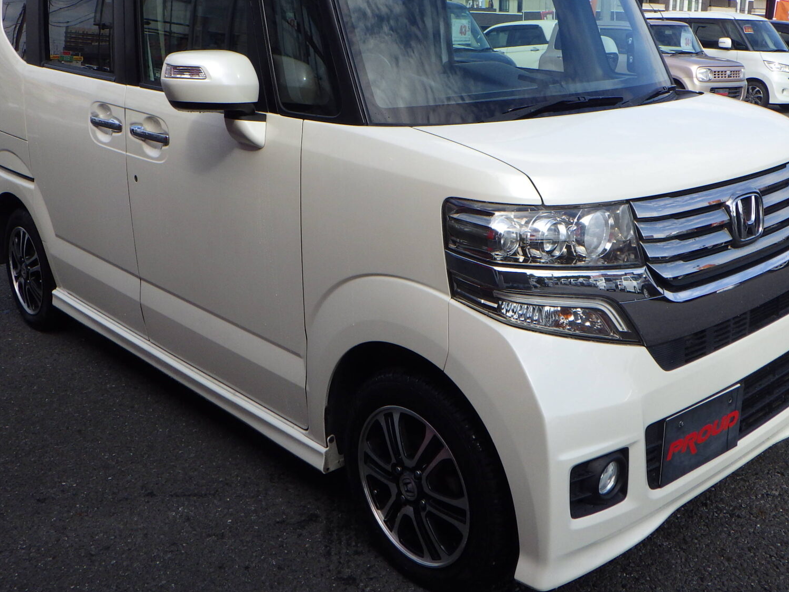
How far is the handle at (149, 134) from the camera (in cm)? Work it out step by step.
Edges: (129, 129), (169, 141)
Real size ≈ 13.4 cm
Apparent size = √((169 − 129)² + (141 − 129)²) = 42 px
Focal length ≈ 880 px
Distance = focal length × real size ÷ apparent size = 880 × 13.4 ÷ 42 = 280.8 cm
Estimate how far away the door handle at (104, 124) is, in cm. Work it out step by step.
Edges: (89, 119), (122, 127)
Real size ≈ 11.2 cm
Apparent size = √((122 − 89)² + (127 − 119)²) = 34 px
Distance = focal length × real size ÷ apparent size = 880 × 11.2 ÷ 34 = 289.9 cm
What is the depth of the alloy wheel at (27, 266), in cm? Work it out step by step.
Edges: (17, 226), (32, 315)
Real size ≈ 40.7 cm
Apparent size = √((32 − 17)² + (315 − 226)²) = 90 px
Distance = focal length × real size ÷ apparent size = 880 × 40.7 ÷ 90 = 398.0 cm
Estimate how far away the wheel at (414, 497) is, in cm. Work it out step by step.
Edges: (382, 407), (445, 566)
Real size ≈ 42.0 cm
Apparent size = √((445 − 382)² + (566 − 407)²) = 171 px
Distance = focal length × real size ÷ apparent size = 880 × 42.0 ÷ 171 = 216.1 cm
